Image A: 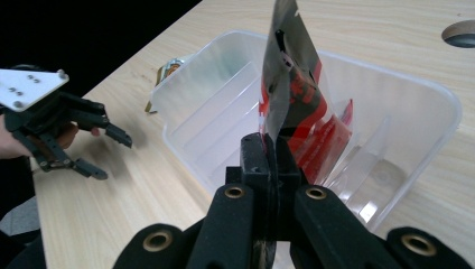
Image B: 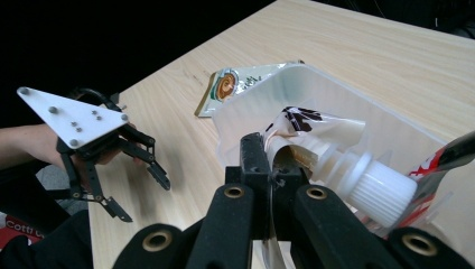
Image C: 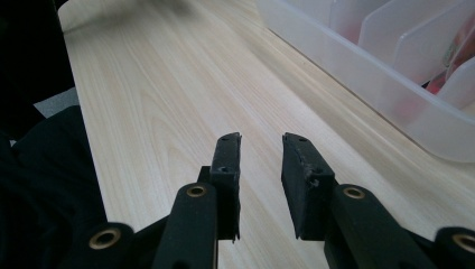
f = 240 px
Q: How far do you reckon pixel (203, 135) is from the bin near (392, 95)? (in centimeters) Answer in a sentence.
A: The 3D distance between pixel (203, 135) and the bin near (392, 95) comes to 13.6 centimetres.
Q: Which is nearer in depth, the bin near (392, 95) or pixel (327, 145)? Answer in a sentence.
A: Between the bin near (392, 95) and pixel (327, 145), the lens is nearest to the bin near (392, 95).
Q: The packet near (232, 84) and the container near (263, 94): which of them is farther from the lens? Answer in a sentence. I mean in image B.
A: Comparing the packet near (232, 84) with the container near (263, 94), the object at greater depth is the packet.
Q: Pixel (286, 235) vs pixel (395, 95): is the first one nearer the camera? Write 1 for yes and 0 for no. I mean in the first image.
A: 1
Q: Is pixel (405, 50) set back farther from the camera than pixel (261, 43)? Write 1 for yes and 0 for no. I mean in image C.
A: 0
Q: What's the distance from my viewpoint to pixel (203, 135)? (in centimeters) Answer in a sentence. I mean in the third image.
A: The distance between the lens and pixel (203, 135) is 20.3 centimetres.
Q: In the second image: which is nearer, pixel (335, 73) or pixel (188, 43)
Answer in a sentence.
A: In the depth comparison of pixel (335, 73) and pixel (188, 43), the closer one is pixel (335, 73).
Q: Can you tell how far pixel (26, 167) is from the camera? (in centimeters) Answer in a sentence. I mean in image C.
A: From the lens, pixel (26, 167) is about 29.7 centimetres away.
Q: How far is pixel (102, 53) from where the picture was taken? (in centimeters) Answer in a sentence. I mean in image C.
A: Along the camera's viewing axis, pixel (102, 53) is 32.0 centimetres out.
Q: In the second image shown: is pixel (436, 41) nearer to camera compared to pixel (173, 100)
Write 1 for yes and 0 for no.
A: 1
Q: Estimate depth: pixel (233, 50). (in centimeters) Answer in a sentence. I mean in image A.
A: The estimated depth of pixel (233, 50) from the camera is 29.0 centimetres.
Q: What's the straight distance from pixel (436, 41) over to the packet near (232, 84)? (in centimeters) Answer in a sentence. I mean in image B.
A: The estimated distance from the packet near (232, 84) to pixel (436, 41) is 32.6 centimetres.
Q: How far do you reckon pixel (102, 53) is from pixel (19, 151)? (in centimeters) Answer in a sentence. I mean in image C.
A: Going straight from pixel (102, 53) to pixel (19, 151) covers 17.2 centimetres.
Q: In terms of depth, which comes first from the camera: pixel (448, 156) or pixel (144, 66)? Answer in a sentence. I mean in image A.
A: Pixel (448, 156) and pixel (144, 66) differ in depth, and the closer of them is pixel (448, 156).
